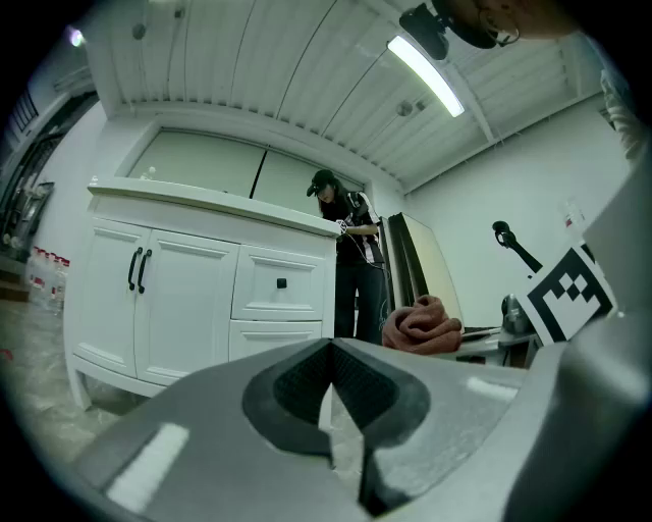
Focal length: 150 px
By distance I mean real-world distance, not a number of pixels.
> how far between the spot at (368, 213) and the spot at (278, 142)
around 70.5 in
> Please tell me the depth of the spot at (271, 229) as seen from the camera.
around 19.7 in
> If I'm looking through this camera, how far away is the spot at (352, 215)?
around 43.5 in
